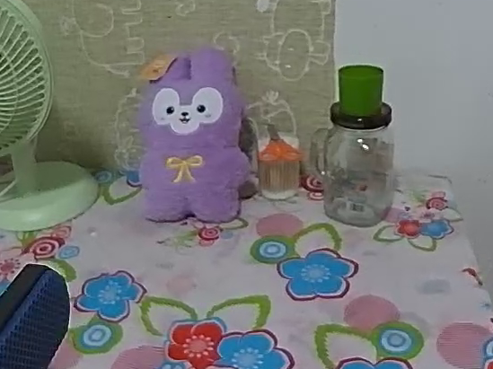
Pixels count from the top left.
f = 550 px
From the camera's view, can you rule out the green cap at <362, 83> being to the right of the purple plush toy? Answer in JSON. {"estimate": "no"}
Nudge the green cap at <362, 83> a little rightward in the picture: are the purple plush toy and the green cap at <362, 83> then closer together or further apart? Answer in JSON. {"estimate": "further apart"}
